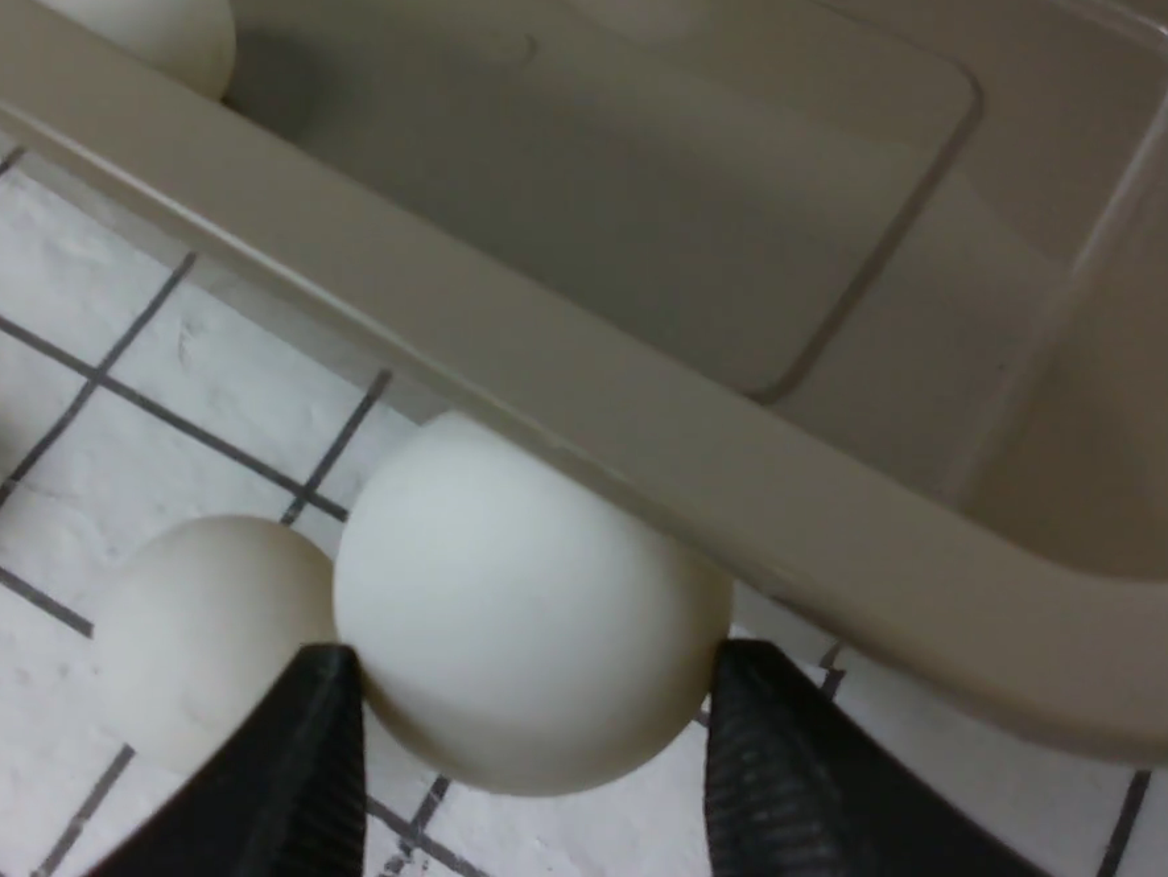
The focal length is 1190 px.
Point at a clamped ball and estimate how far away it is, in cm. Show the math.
Location: (536, 600)
Opposite edges: (344, 528), (681, 730)
Span in the image = √((681 - 344)² + (730 - 528)²) = 393 px
Actual span ≈ 3.8 cm
Depth = focal length × actual span / span in the image = 1190 × 3.8 / 393 = 11.5 cm
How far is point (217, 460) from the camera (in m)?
0.221
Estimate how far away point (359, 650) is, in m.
0.113
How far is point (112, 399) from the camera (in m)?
0.227
